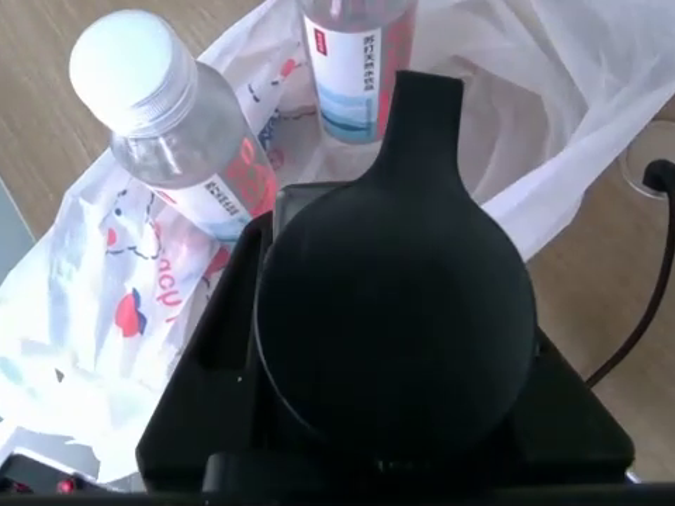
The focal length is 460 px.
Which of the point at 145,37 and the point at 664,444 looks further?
the point at 664,444

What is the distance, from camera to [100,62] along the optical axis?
0.152 m

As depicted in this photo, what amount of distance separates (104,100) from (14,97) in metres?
0.279

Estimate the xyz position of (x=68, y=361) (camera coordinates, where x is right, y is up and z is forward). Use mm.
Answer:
(-153, -62, 252)

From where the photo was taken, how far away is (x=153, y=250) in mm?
299

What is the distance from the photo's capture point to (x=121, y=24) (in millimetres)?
152

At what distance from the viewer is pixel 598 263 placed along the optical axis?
30.6 centimetres

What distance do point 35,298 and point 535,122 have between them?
0.337 m

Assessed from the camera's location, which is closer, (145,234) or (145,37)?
(145,37)

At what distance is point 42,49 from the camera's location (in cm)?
35.8

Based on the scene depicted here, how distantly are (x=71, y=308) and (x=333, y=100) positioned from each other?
7.61 inches

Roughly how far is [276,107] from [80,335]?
202 millimetres

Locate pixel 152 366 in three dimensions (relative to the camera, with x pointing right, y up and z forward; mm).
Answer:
(-117, -72, 284)

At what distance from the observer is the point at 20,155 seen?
34.2 cm

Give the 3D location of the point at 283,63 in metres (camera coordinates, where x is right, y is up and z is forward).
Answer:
(-0.036, 0.127, 0.305)

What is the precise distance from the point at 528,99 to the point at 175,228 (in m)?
0.263

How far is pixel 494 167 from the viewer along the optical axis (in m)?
0.322

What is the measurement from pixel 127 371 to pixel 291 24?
0.233 m

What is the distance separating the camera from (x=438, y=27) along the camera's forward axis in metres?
0.318

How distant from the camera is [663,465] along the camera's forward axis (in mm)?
279
